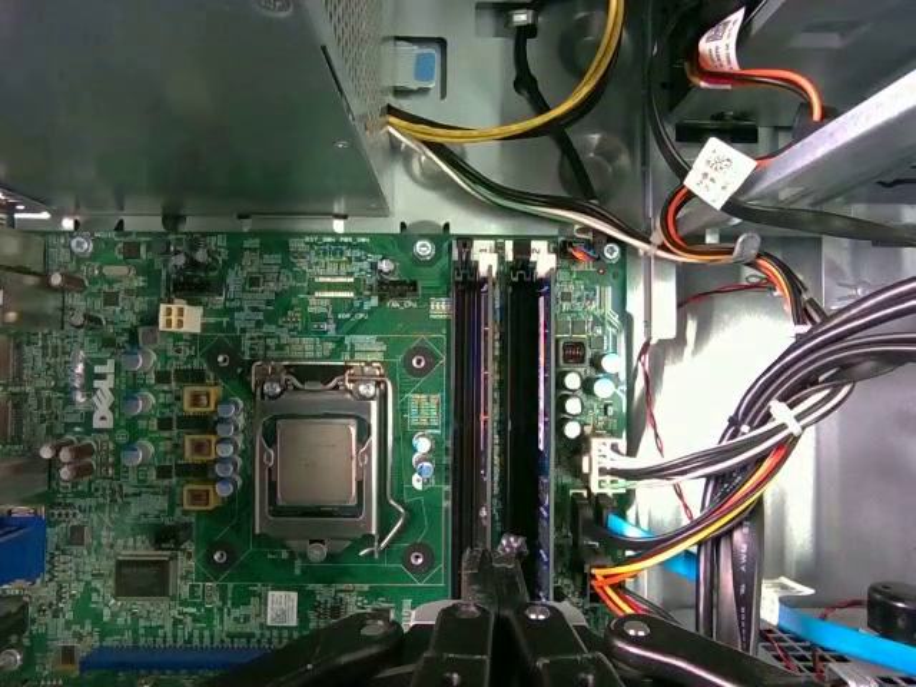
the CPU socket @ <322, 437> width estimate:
46 mm.
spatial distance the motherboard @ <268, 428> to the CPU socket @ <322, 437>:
21 mm.
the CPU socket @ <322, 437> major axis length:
74 mm.
